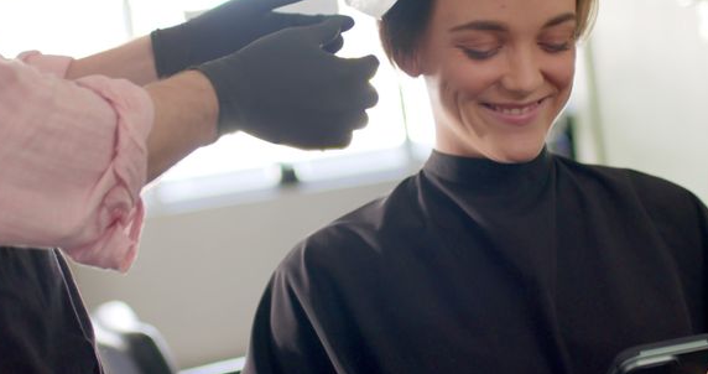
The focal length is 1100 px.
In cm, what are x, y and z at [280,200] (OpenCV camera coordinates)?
(-38, 7, 559)

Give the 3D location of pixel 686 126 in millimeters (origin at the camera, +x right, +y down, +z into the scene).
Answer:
(1304, -236, 4335)

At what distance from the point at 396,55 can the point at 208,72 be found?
2.26ft

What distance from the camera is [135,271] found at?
5.43m

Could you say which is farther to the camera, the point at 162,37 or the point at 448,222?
the point at 448,222

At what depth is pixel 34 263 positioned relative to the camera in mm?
1062

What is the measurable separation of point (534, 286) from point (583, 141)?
4.01 m

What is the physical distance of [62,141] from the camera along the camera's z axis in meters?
0.83

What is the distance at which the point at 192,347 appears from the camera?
5482mm

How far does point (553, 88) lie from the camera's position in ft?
5.14

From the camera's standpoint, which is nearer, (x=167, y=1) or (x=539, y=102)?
(x=539, y=102)

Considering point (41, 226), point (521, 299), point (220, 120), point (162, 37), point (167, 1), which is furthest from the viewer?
point (167, 1)

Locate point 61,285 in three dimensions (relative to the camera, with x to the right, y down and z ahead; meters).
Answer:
(-0.30, 0.10, 1.11)

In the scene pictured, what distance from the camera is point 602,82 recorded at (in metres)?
5.14

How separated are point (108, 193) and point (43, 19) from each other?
5011 millimetres

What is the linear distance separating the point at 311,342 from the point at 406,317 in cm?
13

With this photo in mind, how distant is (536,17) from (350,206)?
4211mm

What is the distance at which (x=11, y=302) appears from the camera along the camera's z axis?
1008mm

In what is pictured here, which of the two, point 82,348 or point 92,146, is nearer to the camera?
point 92,146

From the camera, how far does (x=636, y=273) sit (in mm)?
1541

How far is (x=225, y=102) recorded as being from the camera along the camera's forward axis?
3.22 feet

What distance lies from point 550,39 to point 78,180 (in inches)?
34.8

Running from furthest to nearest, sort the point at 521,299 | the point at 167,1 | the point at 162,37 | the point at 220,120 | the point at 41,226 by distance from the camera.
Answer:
1. the point at 167,1
2. the point at 521,299
3. the point at 162,37
4. the point at 220,120
5. the point at 41,226
